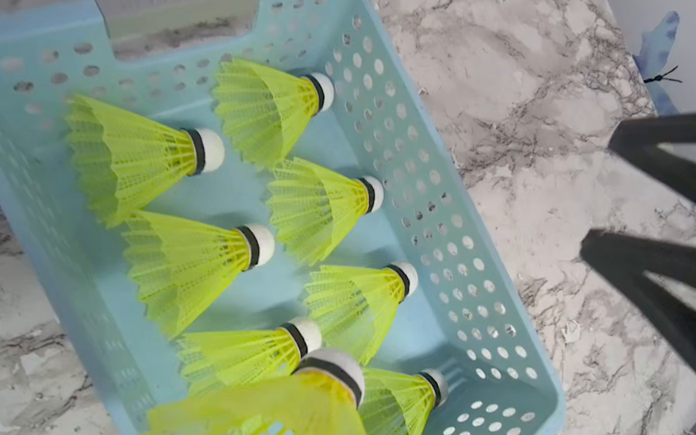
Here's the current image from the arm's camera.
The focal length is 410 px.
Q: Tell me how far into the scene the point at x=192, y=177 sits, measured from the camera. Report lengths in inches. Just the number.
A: 10.9
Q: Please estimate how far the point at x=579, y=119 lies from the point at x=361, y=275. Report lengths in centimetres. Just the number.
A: 33.6
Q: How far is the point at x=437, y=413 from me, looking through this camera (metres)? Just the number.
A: 0.296
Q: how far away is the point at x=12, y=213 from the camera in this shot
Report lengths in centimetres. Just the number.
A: 16.8
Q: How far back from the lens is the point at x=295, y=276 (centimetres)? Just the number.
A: 28.5
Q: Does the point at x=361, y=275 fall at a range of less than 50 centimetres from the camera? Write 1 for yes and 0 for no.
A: 1
